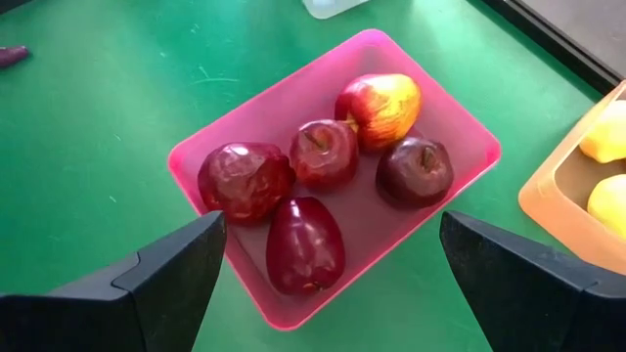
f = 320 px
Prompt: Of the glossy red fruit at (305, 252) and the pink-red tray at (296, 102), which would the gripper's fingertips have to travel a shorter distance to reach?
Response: glossy red fruit

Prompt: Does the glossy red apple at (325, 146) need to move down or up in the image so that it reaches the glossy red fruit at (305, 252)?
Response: down

